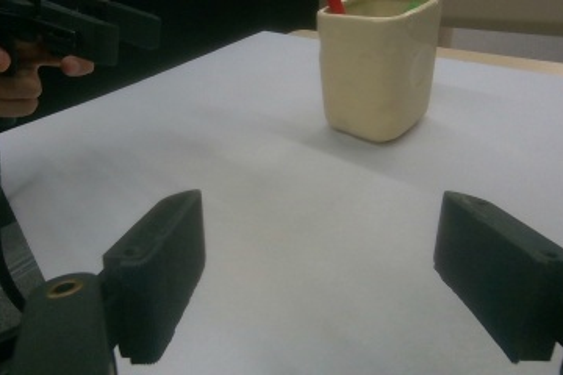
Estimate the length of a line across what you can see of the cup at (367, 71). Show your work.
Physical span ≈ 9.7 cm
Opposite edges: (321, 71), (432, 71)
Apparent span = 432 - 321 = 111 px
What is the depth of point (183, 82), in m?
0.505
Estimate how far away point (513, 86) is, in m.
0.374
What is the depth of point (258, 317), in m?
0.197
